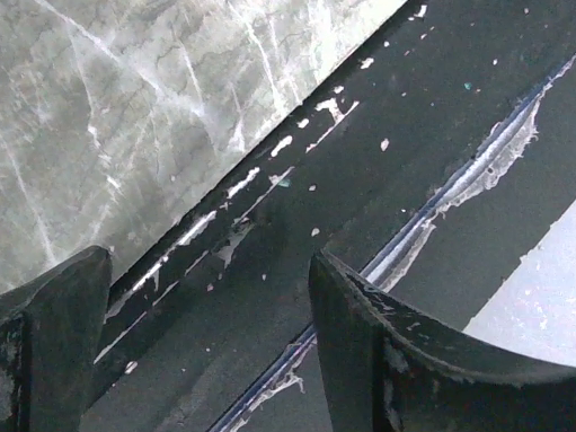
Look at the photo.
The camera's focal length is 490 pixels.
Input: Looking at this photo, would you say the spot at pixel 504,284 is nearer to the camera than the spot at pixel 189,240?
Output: nope
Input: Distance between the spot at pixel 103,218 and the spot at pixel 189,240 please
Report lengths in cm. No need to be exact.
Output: about 3 centimeters
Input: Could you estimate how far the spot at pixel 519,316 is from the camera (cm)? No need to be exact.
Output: about 23 centimeters
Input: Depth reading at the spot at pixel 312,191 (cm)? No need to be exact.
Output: about 17 centimeters
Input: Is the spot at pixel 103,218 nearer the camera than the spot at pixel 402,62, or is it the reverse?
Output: the spot at pixel 103,218
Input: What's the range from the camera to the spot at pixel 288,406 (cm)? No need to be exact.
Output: about 18 centimeters
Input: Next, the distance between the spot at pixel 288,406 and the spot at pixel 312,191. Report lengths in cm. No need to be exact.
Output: about 8 centimeters
